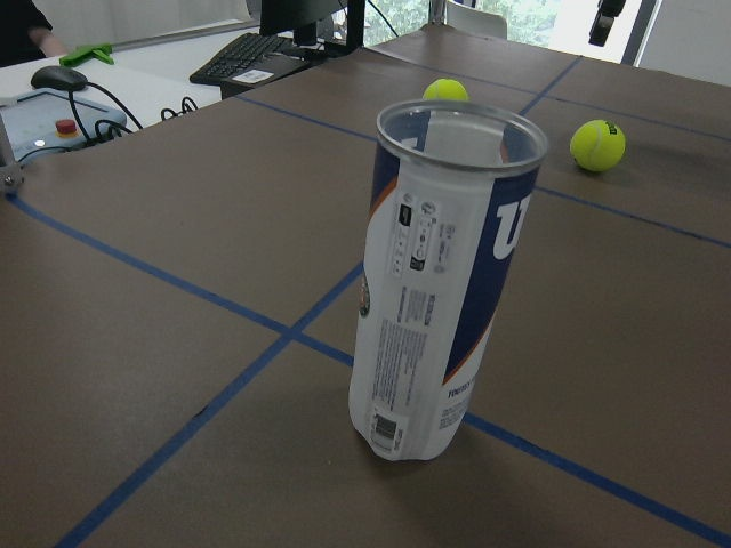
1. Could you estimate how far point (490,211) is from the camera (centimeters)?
21.8 cm or so.
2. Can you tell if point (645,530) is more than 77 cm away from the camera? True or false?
false
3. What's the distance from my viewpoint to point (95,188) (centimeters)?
The depth is 57.3 cm.
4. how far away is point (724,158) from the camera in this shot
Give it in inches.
Its depth is about 31.8 in.
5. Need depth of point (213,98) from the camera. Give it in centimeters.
Approximately 111.6 cm.
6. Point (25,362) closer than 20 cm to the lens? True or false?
false
